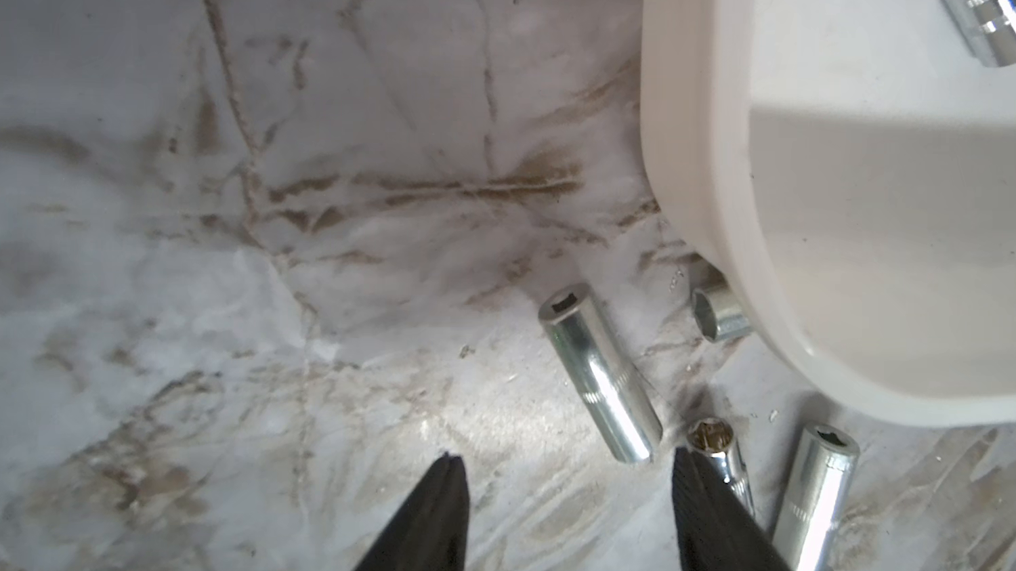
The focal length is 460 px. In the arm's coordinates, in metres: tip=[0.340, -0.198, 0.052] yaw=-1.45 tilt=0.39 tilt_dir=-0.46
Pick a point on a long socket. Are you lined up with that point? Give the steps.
Long socket: pixel (599, 375)
Going straight down, the gripper lands at: (544, 382)
Error right in the picture ~ 0.013 m
Error up in the picture ~ 0.006 m
Picture right, in the arm's axes = (cos(yaw), sin(yaw)) = (cos(-1.45), sin(-1.45)) = (0.121, -0.993)
Picture up, in the arm's axes = (-sin(yaw), cos(yaw)) = (0.993, 0.121)
Move = error right * picture right + error up * picture up = 0.013 * (0.121, -0.993) + 0.006 * (0.993, 0.121) = (0.008, -0.012) m
Goal = tip + move = (0.340, -0.198) + (0.008, -0.012) = (0.348, -0.210) m
Distance to move = sqrt(0.008**2 + (-0.012)**2) = 0.014 m
Lined up (within 0.02 m)? 0.014 < 0.02, so yes
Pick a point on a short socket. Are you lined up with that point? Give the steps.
Short socket: pixel (721, 318)
Going straight down, the gripper lands at: (544, 382)
Error right in the picture ~ 0.048 m
Error up in the picture ~ 0.019 m
Picture right, in the arm's axes = (cos(yaw), sin(yaw)) = (cos(-1.45), sin(-1.45)) = (0.121, -0.993)
Picture up, in the arm's axes = (-sin(yaw), cos(yaw)) = (0.993, 0.121)
Move = error right * picture right + error up * picture up = 0.048 * (0.121, -0.993) + 0.019 * (0.993, 0.121) = (0.025, -0.045) m
Goal = tip + move = (0.340, -0.198) + (0.025, -0.045) = (0.365, -0.243) m
Distance to move = sqrt(0.025**2 + (-0.045)**2) = 0.051 m
Lined up (within 0.02 m)? 0.051 >= 0.02, so no
